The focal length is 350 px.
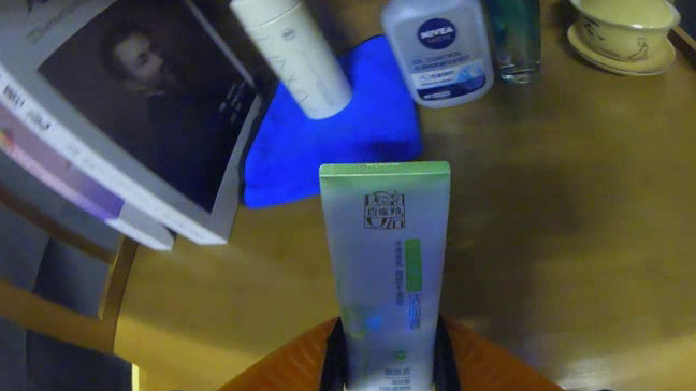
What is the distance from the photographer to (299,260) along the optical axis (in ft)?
0.738

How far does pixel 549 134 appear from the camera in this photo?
0.197 m

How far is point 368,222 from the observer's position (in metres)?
0.107

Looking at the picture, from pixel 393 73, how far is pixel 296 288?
0.195 m

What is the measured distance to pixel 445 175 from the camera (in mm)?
102

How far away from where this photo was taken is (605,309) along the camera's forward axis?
0.134 metres

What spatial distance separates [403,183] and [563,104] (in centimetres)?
17.7

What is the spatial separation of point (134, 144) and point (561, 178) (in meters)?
0.258

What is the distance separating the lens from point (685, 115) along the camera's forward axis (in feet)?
0.497

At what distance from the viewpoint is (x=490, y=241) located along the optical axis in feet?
0.595

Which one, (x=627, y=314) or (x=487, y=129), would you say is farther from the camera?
(x=487, y=129)

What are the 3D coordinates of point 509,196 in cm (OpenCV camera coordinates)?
(9.3, 0.1, 18.9)

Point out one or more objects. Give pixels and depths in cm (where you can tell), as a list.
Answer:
- saucer (632, 64): 17.8 cm
- blue cloth (335, 131): 25.3 cm
- white pump bottle (280, 27): 19.7 cm
- clear blue bottle (508, 2)
- wooden countertop (592, 222): 15.9 cm
- dark blue pump (435, 40): 18.5 cm

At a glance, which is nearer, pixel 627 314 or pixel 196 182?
pixel 627 314

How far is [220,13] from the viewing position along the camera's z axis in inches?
10.19

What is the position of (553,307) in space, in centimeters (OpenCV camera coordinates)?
(10.1, 6.7, 14.8)

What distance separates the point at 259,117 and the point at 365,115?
0.115m

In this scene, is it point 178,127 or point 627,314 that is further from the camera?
point 178,127
